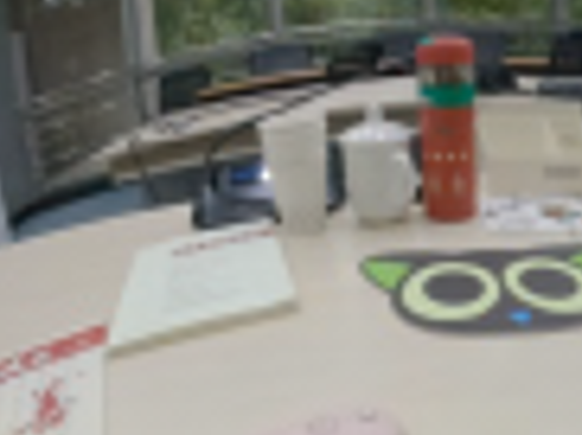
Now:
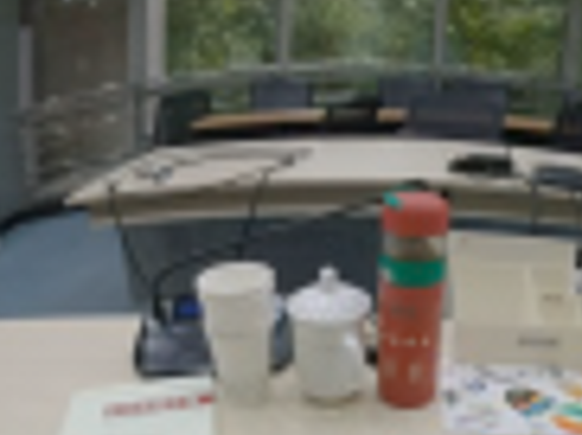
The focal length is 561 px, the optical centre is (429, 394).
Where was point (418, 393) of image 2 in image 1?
[462, 207]
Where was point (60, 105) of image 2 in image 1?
[58, 100]
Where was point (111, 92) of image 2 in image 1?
[108, 80]
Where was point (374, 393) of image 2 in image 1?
[421, 215]
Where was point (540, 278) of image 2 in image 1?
[557, 125]
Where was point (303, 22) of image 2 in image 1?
out of view
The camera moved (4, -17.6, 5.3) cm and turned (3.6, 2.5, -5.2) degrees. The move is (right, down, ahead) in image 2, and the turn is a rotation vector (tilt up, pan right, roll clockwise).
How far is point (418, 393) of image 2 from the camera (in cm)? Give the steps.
Match in image 1: (462, 207)
Lens distortion: too large to triangulate
Depth ≈ 59.3 cm
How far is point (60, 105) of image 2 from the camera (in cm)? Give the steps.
Match in image 1: (58, 100)
Lens distortion: too large to triangulate
Depth ≈ 386.9 cm
